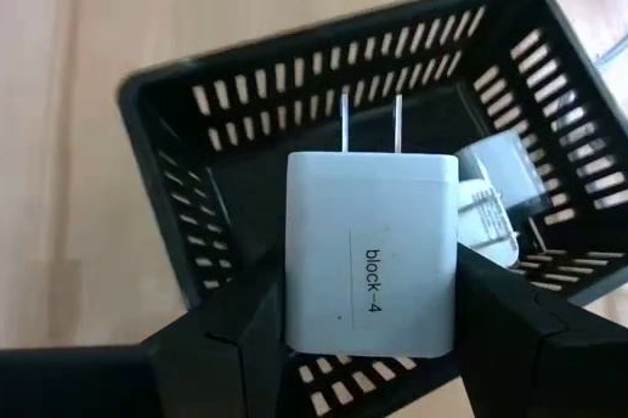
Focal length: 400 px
Input: Quick check: width of the white plug block near (373,201)?
Output: 1.5 inches
Input: Can you tell how far the white plug block near (373,201) is from the camera?
Output: 3.5 inches
